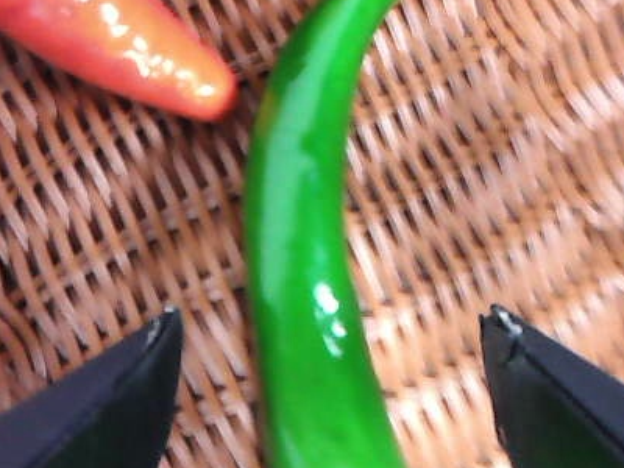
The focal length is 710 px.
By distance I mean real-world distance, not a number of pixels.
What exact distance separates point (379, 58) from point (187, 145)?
52 mm

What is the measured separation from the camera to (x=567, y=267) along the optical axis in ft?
0.57

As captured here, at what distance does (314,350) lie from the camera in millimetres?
141

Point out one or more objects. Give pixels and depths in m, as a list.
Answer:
- pepper (319,297): 0.143 m

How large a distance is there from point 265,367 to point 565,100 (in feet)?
0.30

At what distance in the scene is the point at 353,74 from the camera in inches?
6.10

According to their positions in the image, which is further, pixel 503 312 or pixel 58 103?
pixel 58 103

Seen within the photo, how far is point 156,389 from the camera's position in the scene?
118mm

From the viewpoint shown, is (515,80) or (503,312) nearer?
(503,312)

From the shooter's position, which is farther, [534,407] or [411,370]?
[411,370]

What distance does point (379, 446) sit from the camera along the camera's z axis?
0.14m

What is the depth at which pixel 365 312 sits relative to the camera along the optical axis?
171 millimetres

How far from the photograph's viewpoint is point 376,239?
0.17m

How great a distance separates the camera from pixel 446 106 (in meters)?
0.17

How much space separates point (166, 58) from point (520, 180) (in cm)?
8.9

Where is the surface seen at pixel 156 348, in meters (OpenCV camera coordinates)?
(-0.025, 0.018, 0.116)

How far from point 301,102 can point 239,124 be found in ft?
0.09

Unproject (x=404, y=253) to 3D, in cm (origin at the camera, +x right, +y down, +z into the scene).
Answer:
(2.3, 0.5, 17.2)
